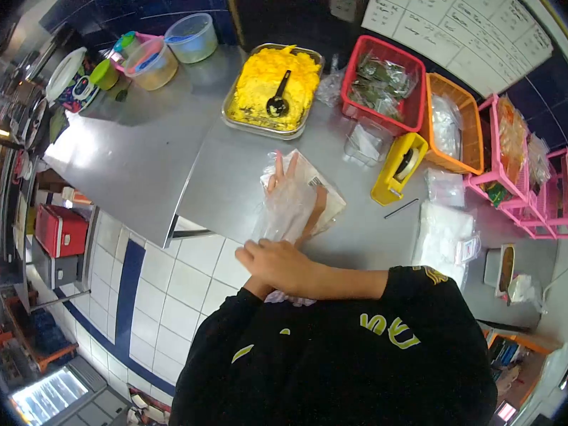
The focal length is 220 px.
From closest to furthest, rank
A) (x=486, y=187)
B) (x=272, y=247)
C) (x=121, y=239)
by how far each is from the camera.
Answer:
(x=272, y=247), (x=486, y=187), (x=121, y=239)

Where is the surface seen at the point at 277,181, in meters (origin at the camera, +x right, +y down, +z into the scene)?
(-0.011, -0.059, 0.413)

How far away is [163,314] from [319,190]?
1623 millimetres

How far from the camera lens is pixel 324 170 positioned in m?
0.560

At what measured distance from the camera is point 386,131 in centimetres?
50.4

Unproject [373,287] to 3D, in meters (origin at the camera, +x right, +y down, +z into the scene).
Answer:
(0.127, 0.106, 0.281)

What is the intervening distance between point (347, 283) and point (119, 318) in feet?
6.982

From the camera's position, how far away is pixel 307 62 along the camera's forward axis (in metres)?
0.502

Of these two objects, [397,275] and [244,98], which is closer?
[397,275]

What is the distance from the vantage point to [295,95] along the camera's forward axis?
0.503m

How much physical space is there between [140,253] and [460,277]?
1.840 m

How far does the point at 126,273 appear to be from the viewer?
137.2 cm

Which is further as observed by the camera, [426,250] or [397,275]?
[426,250]

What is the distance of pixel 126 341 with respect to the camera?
1.401 metres

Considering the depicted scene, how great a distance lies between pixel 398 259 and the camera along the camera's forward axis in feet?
1.755

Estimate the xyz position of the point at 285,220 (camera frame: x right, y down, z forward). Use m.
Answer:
(0.002, 0.012, 0.373)

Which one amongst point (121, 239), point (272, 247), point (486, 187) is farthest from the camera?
point (121, 239)

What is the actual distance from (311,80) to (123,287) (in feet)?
6.332

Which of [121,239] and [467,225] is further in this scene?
[121,239]

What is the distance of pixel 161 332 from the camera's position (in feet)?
4.607

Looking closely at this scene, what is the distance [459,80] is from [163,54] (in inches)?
37.70

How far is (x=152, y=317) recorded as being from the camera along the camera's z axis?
1396mm

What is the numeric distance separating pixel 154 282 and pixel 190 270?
1.127ft
